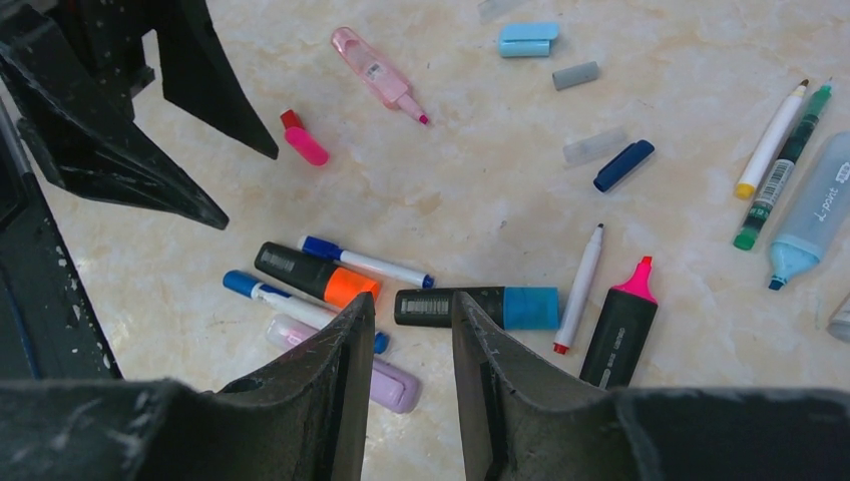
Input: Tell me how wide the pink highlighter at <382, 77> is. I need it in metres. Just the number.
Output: 0.026
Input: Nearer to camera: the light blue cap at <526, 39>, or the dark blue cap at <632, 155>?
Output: dark blue cap
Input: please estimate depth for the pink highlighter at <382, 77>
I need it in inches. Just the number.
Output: 13.9
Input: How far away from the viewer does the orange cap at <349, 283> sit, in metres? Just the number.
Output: 0.302
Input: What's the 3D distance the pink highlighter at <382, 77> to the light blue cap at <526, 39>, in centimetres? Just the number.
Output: 11.7
